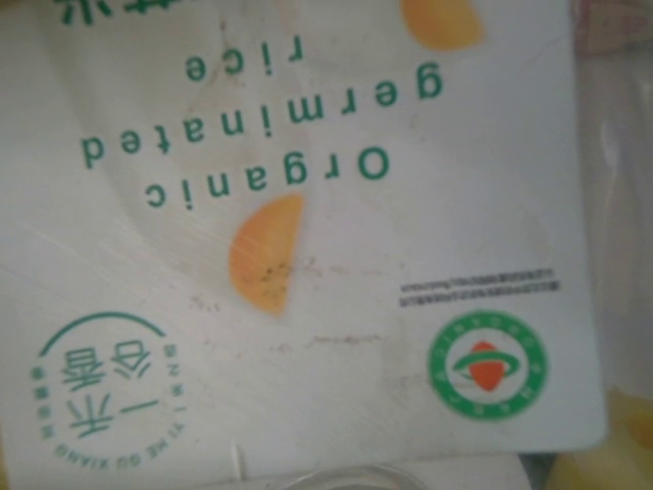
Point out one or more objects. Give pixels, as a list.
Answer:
- white label [306, 235]

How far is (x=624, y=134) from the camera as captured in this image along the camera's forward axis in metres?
0.231

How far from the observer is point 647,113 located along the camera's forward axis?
24.0cm

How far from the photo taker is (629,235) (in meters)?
0.201
